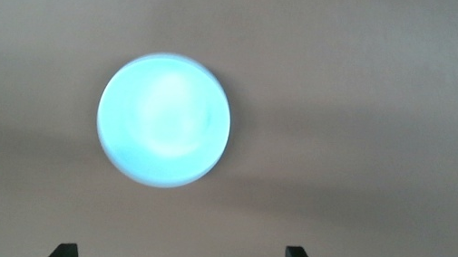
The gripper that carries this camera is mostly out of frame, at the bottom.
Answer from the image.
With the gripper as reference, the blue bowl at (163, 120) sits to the left.
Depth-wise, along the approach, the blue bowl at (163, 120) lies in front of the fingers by 19 centimetres.
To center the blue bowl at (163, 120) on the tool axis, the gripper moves 3 centimetres left and 4 centimetres up.
